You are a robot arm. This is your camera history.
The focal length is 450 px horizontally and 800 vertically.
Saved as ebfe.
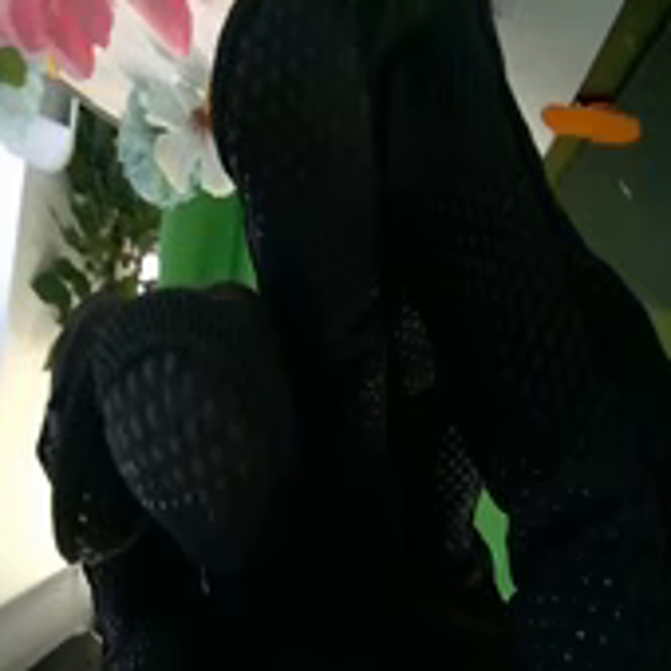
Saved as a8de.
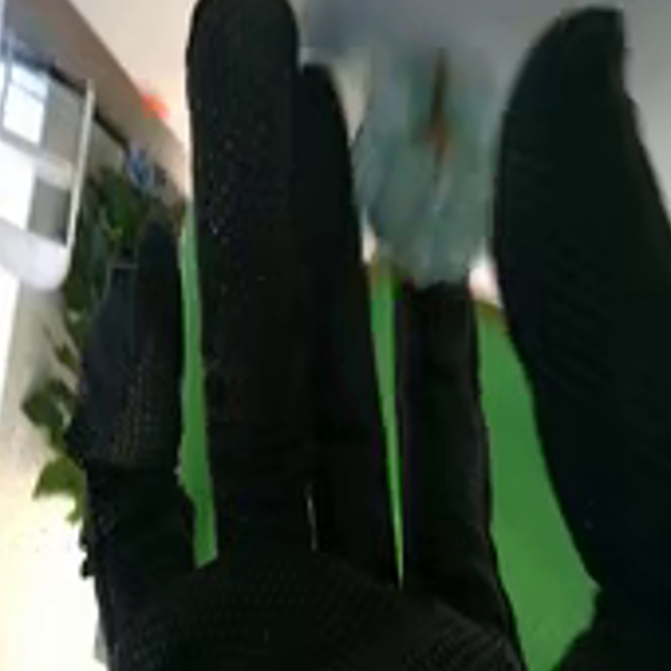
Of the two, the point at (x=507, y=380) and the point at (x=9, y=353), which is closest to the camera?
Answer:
The point at (x=507, y=380)
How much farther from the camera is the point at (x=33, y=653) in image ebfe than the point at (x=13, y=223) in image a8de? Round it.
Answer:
0.8 m
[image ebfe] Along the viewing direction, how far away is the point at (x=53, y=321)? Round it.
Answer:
Roughly 2.9 m
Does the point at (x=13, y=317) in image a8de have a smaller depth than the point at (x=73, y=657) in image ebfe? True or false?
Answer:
True
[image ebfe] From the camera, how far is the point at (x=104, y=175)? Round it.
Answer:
Roughly 2.8 m
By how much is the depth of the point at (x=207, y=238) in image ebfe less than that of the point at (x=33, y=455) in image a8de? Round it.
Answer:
1.4 m
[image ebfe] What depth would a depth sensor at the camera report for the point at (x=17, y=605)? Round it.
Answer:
Roughly 2.9 m
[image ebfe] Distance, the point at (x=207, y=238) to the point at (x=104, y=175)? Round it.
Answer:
Roughly 2.0 m
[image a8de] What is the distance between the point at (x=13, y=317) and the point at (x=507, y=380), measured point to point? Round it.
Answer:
Roughly 2.6 m
